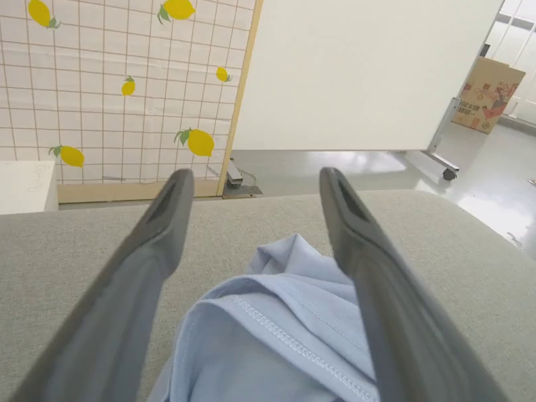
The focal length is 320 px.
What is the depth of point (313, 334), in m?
0.192
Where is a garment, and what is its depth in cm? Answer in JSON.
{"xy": [272, 341], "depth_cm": 18.0}
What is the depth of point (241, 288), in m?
0.216
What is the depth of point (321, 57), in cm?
115.7
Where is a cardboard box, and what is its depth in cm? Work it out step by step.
Position in the image: (495, 79)
Edge pixels: (472, 127), (502, 63)
Apparent size = √((502 - 472)² + (127 - 63)²) = 71 px
Real size ≈ 50.4 cm
Distance from the camera = focal length · real size / apparent size = 320 · 50.4 / 71 = 227.2 cm
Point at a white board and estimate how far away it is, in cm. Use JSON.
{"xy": [377, 11], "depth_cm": 114.0}
